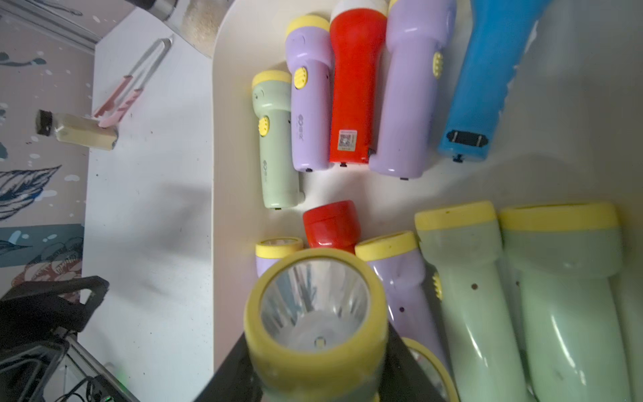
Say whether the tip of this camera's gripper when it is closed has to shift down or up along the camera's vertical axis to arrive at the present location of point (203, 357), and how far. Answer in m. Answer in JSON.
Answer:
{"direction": "down", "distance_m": 0.155}

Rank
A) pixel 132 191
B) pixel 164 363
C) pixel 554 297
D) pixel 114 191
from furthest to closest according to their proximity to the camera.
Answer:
pixel 114 191 > pixel 132 191 > pixel 164 363 > pixel 554 297

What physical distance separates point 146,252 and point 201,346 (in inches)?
7.70

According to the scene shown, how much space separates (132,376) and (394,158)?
57.0 centimetres

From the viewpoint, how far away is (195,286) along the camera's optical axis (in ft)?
1.074

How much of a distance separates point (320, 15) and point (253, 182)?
152 millimetres

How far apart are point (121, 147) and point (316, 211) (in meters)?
0.516

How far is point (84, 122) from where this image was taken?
441 mm

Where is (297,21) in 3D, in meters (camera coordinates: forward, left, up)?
(0.193, 0.019, 0.141)

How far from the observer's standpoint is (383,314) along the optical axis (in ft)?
0.218

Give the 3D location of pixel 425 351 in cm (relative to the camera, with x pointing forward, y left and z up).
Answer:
(12.9, -6.1, -8.2)

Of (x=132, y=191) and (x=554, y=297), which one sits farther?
(x=132, y=191)

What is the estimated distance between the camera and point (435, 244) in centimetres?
13.7

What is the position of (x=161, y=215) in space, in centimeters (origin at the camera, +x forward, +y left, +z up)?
(38.0, 26.7, -2.7)

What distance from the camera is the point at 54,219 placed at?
567 millimetres

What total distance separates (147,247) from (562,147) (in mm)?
539

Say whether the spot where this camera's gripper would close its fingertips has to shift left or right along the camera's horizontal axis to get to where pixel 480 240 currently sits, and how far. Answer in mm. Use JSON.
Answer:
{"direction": "right", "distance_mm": 91}

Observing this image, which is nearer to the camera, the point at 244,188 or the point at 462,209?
the point at 462,209

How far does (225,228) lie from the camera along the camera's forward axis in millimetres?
200

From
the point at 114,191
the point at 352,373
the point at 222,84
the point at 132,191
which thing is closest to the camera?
the point at 352,373

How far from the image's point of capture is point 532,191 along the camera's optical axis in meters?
0.146

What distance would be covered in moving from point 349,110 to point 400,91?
0.040 m

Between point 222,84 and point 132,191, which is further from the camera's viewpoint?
point 132,191

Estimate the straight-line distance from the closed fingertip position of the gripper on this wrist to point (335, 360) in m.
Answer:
0.039

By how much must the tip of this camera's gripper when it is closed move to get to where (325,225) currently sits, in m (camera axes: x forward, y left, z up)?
(0.086, -0.004, 0.031)

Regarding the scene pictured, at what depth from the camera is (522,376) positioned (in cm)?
12.5

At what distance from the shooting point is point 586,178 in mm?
135
